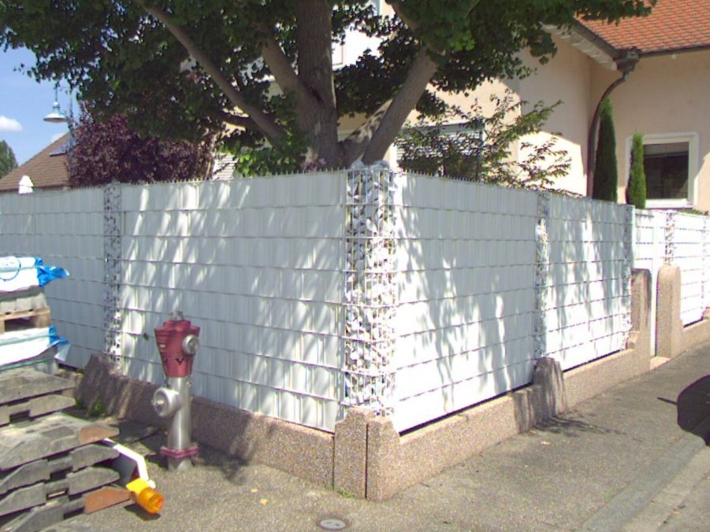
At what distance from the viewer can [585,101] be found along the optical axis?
54.8 feet

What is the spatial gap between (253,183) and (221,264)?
2.16ft

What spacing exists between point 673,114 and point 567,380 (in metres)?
10.7

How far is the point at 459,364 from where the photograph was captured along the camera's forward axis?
582 cm

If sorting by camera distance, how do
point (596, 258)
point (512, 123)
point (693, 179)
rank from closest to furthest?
point (596, 258) → point (512, 123) → point (693, 179)

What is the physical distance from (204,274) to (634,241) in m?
5.94

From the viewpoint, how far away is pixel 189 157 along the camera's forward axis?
16.2 metres

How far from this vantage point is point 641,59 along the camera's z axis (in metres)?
16.7

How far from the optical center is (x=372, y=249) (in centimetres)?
483

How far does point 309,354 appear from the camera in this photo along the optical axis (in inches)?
204

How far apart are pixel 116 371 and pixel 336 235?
2543mm

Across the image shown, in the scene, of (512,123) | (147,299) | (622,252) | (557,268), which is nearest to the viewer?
(147,299)

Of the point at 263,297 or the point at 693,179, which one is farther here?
the point at 693,179

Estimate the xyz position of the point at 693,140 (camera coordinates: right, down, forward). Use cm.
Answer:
(649, -236, 1642)

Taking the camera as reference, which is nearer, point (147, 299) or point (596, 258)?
point (147, 299)

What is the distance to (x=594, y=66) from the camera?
17.2m

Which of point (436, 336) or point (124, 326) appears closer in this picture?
point (436, 336)

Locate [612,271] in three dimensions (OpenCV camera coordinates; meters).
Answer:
(2.78, 0.05, 9.12)

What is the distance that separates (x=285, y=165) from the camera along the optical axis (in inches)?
245

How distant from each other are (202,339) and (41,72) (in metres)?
3.96

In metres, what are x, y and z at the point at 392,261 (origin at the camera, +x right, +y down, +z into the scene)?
(0.22, -0.03, 4.92)

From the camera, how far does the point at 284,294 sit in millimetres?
5322

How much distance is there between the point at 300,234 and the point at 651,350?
20.5ft
